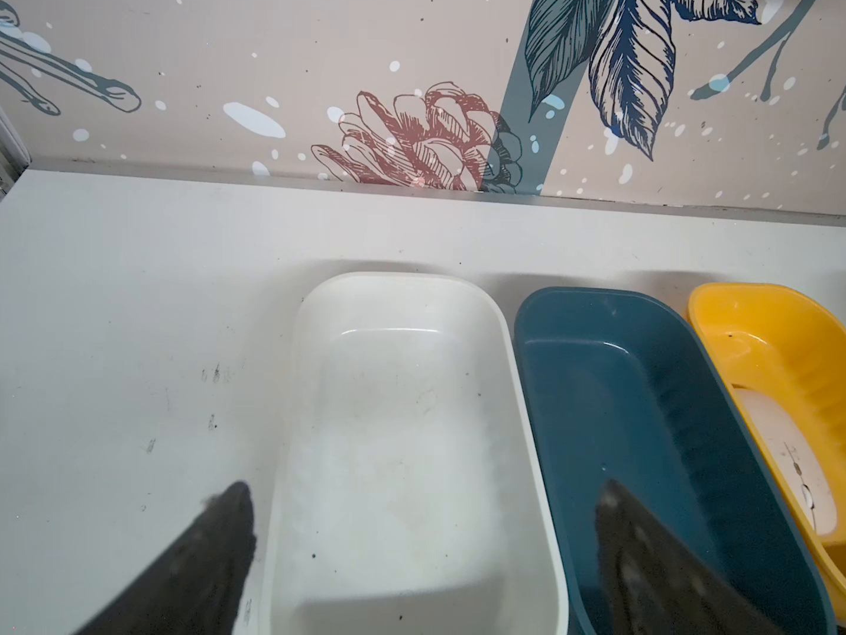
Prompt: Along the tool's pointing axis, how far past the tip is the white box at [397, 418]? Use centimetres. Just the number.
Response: 17.5

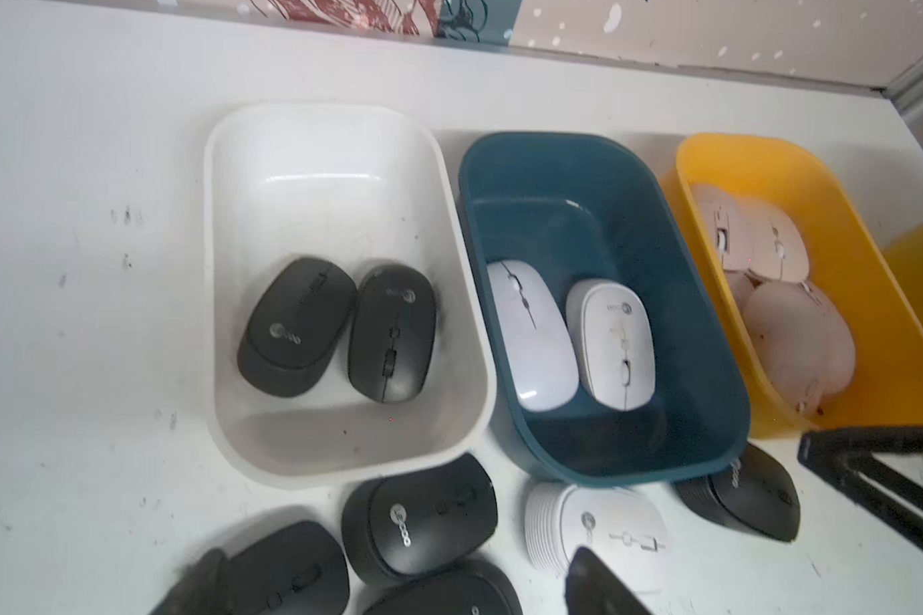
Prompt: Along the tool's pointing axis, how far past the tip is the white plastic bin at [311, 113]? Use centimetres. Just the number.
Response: 29.6

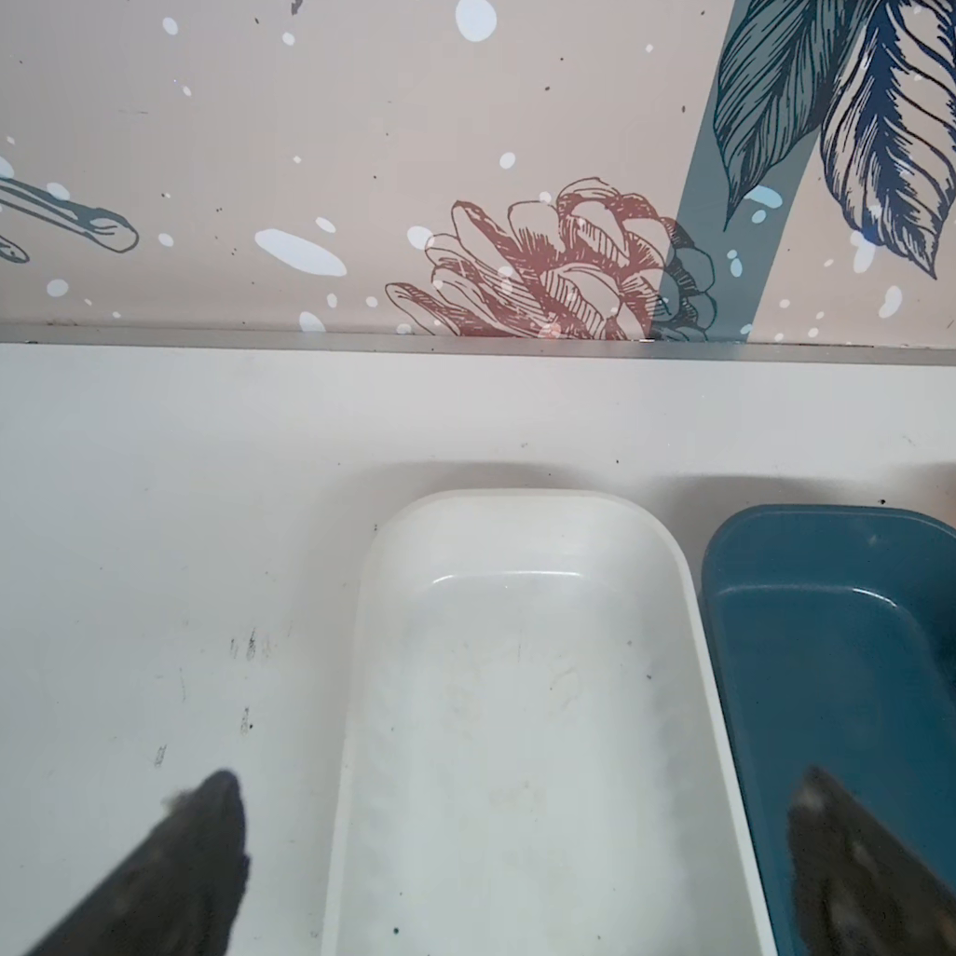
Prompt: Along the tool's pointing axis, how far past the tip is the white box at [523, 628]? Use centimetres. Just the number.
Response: 21.0

